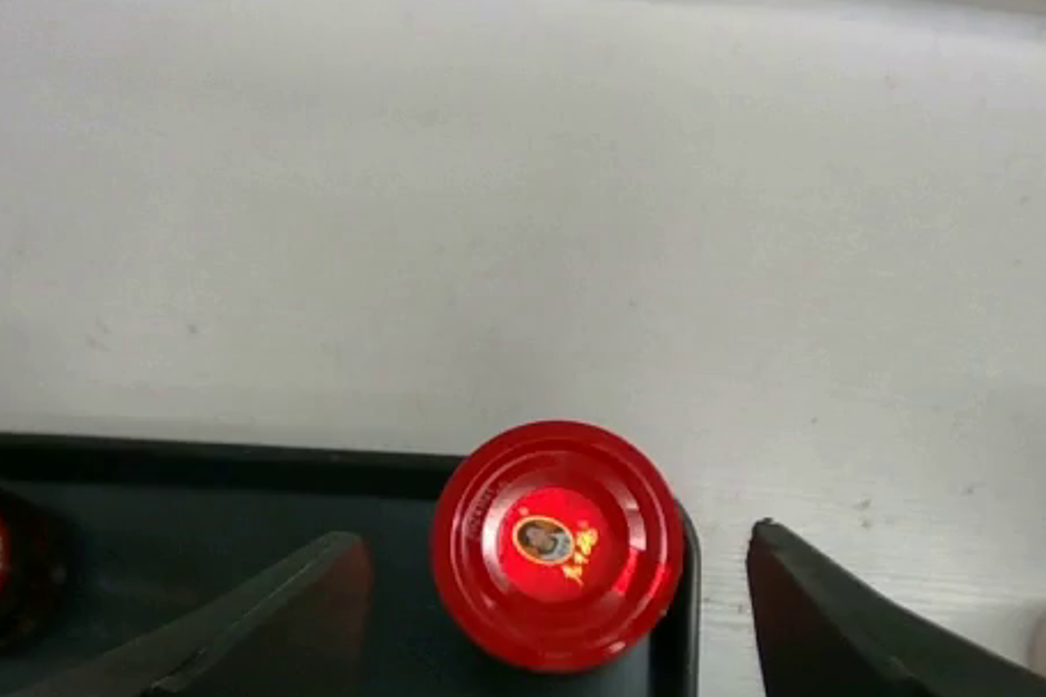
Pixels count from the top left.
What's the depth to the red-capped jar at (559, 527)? 23.3 centimetres.
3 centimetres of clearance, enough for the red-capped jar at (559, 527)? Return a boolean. False
